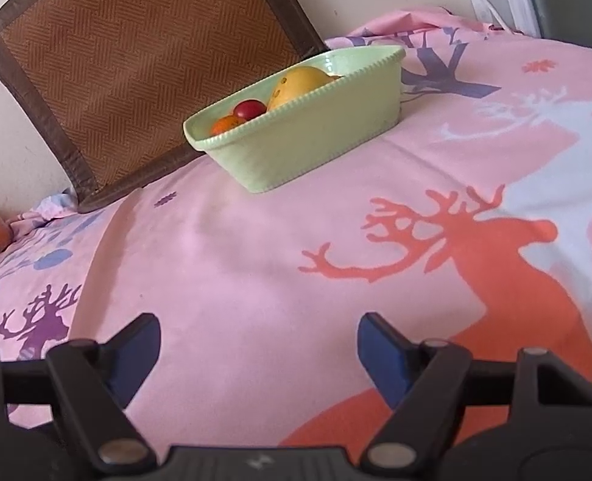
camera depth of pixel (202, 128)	42.3 cm
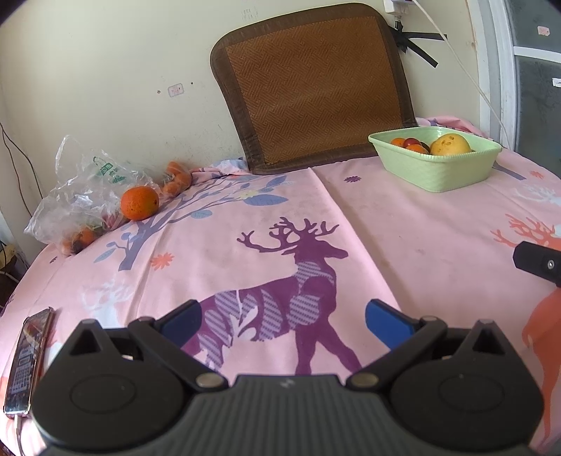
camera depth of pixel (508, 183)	28.2 cm
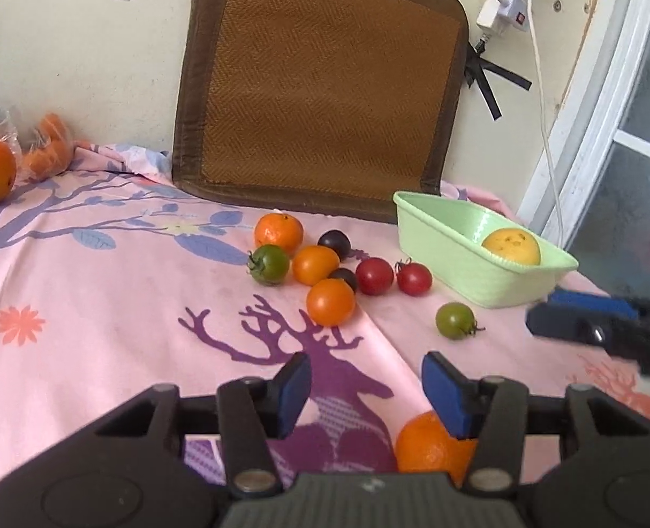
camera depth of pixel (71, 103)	39.0 cm
